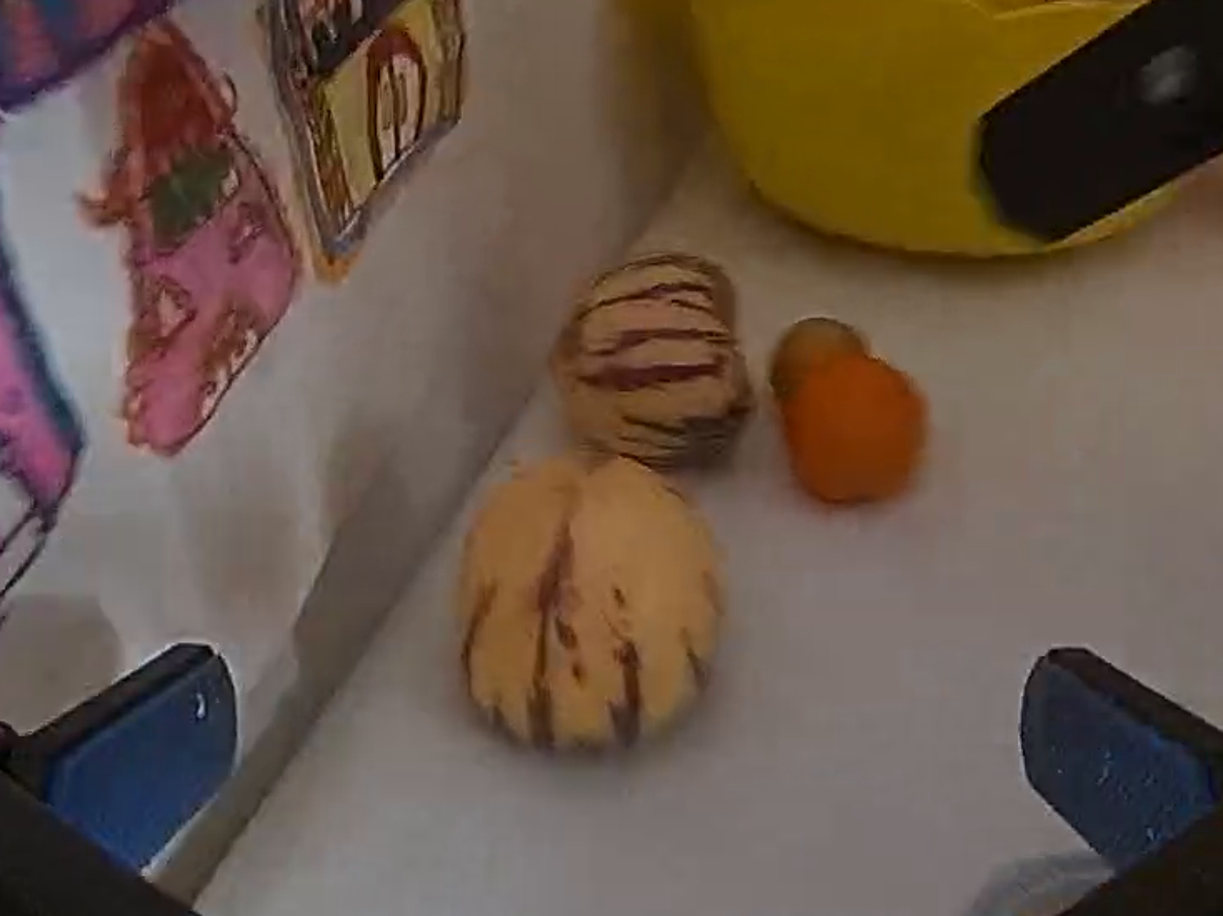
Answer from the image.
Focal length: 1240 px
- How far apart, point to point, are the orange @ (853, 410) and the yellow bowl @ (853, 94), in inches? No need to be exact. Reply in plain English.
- Measured in 3D, the distance from the orange @ (853, 410) to the yellow bowl @ (853, 94) is 4 inches.
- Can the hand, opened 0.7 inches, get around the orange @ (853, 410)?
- No.
